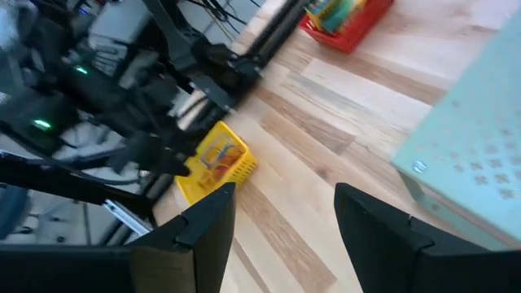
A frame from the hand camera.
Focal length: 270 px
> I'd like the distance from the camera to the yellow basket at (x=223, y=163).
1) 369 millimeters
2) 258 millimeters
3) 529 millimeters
3)
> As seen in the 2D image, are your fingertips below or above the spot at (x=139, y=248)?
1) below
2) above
2)
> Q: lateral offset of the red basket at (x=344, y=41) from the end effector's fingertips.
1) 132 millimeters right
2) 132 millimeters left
1)
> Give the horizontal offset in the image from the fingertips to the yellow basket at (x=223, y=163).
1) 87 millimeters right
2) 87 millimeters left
2)
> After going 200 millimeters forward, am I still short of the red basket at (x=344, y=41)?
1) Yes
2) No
1)
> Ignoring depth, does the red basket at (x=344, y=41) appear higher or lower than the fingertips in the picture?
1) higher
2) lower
1)
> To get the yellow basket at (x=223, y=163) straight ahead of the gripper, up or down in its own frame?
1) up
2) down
2)
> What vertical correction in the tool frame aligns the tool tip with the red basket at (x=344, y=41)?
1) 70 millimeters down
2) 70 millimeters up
2)
